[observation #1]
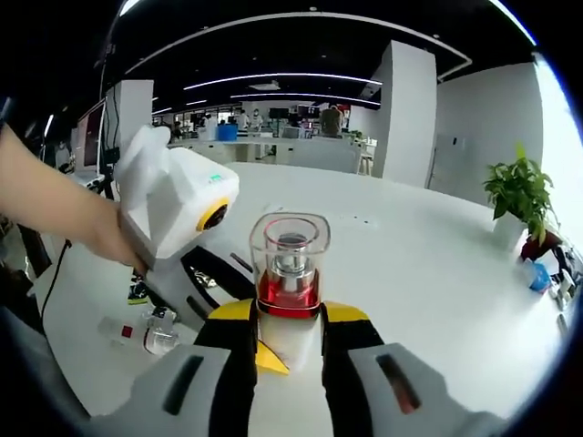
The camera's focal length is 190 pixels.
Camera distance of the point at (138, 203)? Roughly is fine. 3 inches.
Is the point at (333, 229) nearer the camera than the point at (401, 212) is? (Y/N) Y.
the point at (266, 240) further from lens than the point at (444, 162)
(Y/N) N.
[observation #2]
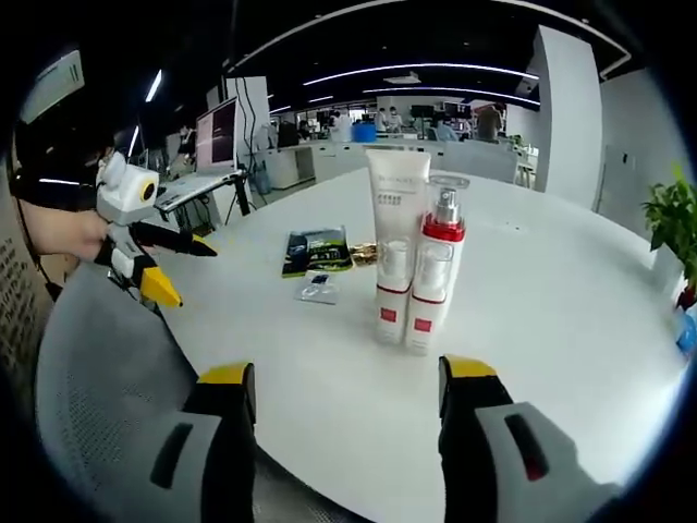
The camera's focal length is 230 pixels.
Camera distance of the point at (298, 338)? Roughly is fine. 10 inches.
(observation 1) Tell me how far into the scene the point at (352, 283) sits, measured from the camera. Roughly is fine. 11 inches.
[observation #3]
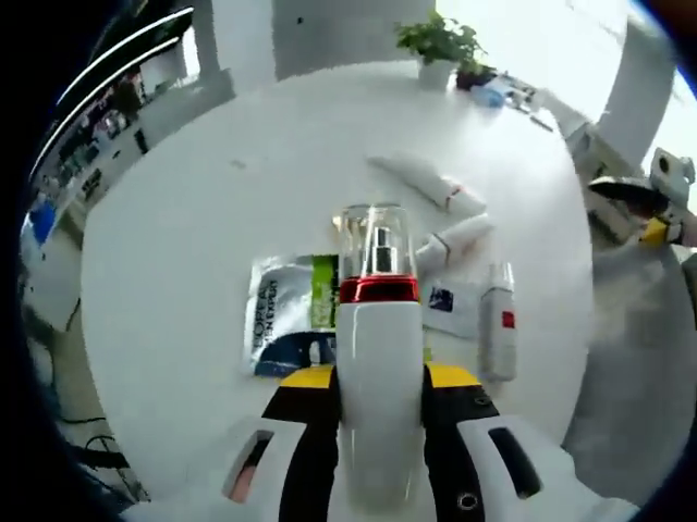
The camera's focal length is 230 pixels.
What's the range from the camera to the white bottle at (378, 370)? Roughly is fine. 3 inches.
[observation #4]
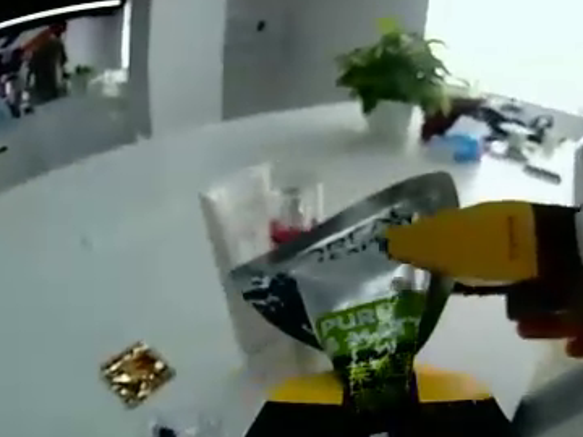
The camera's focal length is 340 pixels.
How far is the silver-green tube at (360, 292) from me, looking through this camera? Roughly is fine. 5 inches.
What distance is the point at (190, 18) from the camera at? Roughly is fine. 91 inches.
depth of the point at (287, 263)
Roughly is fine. 6 inches.
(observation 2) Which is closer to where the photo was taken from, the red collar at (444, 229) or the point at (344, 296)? The red collar at (444, 229).
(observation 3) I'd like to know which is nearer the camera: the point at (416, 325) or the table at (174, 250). The point at (416, 325).
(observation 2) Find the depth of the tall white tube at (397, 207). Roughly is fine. 8 inches.
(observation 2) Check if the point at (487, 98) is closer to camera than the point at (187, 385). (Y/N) N.
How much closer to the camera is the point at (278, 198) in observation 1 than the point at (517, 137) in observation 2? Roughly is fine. 105 inches.
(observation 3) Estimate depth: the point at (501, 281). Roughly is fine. 8 inches.
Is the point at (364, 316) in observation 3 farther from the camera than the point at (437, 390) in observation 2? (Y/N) N.
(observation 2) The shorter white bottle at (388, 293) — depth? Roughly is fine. 8 inches.
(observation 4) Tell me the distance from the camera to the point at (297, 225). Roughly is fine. 10 inches.
